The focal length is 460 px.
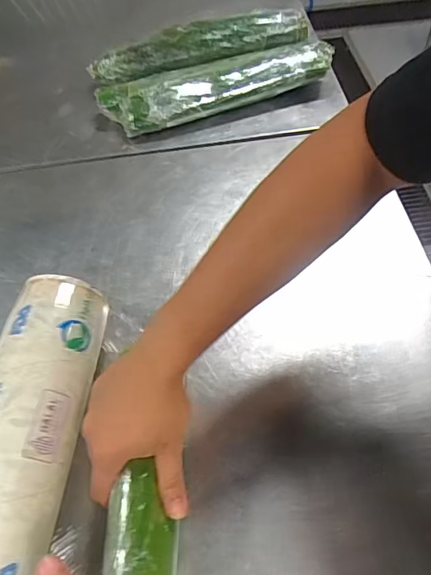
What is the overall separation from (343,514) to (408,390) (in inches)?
5.69

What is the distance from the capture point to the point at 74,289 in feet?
1.543

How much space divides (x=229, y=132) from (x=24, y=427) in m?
0.530

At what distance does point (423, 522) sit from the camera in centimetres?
39.7

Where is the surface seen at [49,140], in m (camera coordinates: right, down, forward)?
(-0.259, -0.230, 0.751)

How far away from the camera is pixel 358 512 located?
410mm

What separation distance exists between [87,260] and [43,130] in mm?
300

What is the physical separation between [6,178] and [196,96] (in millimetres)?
309

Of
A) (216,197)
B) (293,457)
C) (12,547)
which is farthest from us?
(216,197)

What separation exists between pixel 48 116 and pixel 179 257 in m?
0.389

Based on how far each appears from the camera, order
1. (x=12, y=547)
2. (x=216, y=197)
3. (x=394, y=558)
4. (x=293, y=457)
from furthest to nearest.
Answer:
1. (x=216, y=197)
2. (x=293, y=457)
3. (x=394, y=558)
4. (x=12, y=547)

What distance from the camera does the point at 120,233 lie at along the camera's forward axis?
2.025 feet

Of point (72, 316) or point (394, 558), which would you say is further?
point (72, 316)

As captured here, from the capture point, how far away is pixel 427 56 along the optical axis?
12.37 inches

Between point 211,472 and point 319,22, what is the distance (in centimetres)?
263.6

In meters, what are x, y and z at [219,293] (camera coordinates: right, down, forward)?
(0.004, 0.005, 0.377)

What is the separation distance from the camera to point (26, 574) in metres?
0.346

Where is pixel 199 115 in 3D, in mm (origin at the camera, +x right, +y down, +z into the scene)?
(-23, -264, 721)

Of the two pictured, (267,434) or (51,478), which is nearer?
(51,478)

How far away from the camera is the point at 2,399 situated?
0.402 metres

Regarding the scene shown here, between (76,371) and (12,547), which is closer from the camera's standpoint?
(12,547)

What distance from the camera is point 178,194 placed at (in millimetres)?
658

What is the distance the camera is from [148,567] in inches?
13.05
